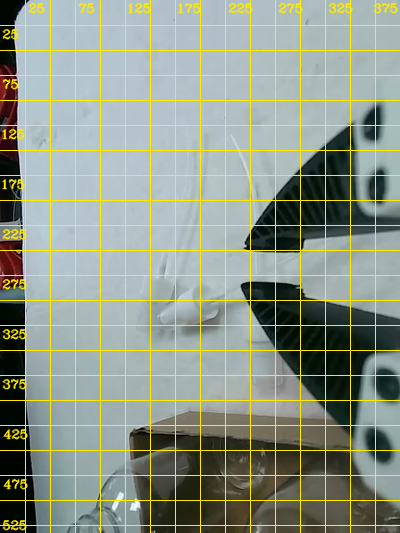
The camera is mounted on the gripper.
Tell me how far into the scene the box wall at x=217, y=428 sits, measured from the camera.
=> Roughly 19.6 centimetres from the viewpoint.
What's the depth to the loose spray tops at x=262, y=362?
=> About 22.4 centimetres from the camera.
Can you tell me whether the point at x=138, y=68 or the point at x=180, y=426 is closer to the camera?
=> The point at x=180, y=426 is in front.
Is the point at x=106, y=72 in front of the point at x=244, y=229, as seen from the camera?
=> No.
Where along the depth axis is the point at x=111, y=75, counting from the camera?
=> The point at x=111, y=75 sits about 34.0 centimetres away.
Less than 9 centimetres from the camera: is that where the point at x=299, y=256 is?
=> No.
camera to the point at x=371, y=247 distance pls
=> I'd say 19.0 centimetres.
